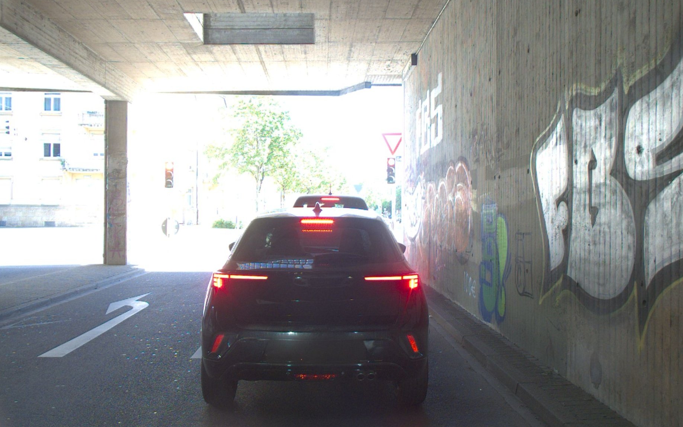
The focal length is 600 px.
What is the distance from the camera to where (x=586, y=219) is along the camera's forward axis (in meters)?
5.02

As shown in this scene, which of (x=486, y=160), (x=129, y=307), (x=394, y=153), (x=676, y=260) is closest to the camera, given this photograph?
(x=676, y=260)

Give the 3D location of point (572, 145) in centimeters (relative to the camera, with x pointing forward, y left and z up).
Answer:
(538, -208, 58)

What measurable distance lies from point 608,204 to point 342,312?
7.26 ft

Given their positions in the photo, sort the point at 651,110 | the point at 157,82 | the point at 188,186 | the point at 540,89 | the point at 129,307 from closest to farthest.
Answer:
1. the point at 651,110
2. the point at 540,89
3. the point at 129,307
4. the point at 157,82
5. the point at 188,186

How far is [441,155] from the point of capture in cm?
1104

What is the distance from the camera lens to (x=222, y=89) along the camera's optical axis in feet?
56.1

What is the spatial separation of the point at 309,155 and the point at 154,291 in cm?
6734

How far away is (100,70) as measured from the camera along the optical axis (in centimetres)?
1340

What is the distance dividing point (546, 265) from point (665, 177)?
84.0 inches

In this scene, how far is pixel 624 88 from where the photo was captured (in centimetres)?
444

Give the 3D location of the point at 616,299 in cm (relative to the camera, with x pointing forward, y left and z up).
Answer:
(452, -207, -62)

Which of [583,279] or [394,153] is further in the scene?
[394,153]

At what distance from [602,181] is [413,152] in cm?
966

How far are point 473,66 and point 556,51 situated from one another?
302cm

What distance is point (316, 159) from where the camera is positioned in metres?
79.5

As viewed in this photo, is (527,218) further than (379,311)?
Yes

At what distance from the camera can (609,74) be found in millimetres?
4634

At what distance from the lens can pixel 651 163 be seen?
4017 millimetres

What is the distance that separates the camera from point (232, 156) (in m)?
57.4

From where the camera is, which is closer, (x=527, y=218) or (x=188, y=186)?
(x=527, y=218)

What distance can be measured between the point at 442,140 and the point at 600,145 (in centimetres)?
615

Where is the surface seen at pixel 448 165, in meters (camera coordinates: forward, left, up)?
(10.36, -1.85, 0.79)
